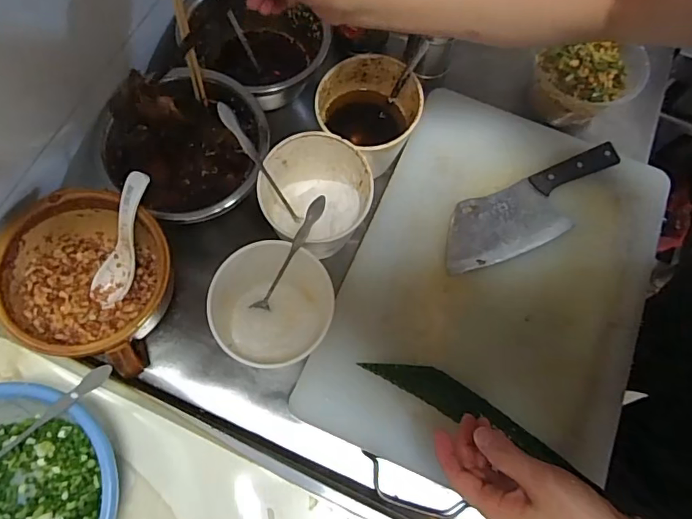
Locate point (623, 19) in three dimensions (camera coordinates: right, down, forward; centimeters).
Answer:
(20.1, -17.4, 35.3)

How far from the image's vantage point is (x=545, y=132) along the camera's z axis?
60.2 cm

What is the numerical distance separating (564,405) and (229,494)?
33.5cm

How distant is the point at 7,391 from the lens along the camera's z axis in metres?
0.381

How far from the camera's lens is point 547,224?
1.810ft

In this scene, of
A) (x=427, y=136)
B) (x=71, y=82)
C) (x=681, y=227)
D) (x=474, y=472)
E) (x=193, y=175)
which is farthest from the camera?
(x=681, y=227)

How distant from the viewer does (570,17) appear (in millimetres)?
377

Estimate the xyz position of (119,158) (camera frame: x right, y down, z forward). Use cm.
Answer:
(-23.8, -10.7, 51.1)

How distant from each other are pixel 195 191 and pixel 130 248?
90 millimetres

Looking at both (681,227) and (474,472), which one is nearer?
(474,472)

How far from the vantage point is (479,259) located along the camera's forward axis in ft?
1.768

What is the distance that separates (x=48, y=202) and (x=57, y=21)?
42.2cm

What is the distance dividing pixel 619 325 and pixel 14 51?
2.064ft

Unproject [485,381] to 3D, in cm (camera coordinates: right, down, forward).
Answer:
(13.9, 12.2, 48.6)

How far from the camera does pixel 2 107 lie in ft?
1.317

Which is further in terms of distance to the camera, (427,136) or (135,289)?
(427,136)

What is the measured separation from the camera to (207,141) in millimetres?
531

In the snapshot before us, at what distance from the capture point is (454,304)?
0.520 meters

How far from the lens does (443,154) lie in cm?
58.4

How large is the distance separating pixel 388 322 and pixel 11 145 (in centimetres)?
38.0

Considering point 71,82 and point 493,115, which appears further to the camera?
point 493,115

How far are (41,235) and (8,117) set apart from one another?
112 mm

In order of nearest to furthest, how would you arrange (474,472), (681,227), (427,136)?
1. (474,472)
2. (427,136)
3. (681,227)
